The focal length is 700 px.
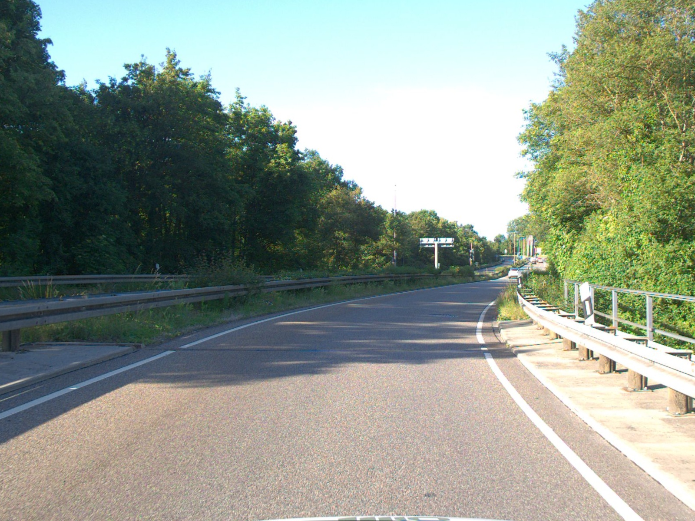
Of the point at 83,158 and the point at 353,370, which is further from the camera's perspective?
the point at 83,158

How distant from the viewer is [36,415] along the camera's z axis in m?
6.48

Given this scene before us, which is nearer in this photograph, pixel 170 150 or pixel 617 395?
pixel 617 395

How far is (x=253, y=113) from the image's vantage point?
5059cm

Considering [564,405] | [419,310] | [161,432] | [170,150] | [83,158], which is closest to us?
[161,432]

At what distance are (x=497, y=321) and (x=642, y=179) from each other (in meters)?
5.32

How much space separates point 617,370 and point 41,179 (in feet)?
76.8

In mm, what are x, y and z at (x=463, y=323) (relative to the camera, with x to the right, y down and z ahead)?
(3123, 1602, 18787)

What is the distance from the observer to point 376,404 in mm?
7543

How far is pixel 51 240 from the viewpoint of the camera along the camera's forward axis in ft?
99.5

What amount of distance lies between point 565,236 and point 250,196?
18.5 meters

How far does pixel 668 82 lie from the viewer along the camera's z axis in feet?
57.3

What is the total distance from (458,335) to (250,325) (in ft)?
15.0

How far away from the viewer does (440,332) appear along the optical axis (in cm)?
1586

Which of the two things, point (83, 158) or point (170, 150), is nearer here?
point (83, 158)

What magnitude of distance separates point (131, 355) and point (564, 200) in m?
25.0

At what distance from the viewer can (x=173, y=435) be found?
6070 millimetres

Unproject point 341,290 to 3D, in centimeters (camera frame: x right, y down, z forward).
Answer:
(-25, 117, 2858)

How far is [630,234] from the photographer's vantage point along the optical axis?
19.7 m

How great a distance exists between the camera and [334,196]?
68.7 metres

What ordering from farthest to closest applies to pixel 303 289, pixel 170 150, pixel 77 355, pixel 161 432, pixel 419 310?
pixel 170 150
pixel 303 289
pixel 419 310
pixel 77 355
pixel 161 432

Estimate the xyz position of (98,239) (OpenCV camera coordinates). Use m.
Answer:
(-11.24, -0.90, 31.81)

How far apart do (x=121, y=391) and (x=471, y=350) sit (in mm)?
6945
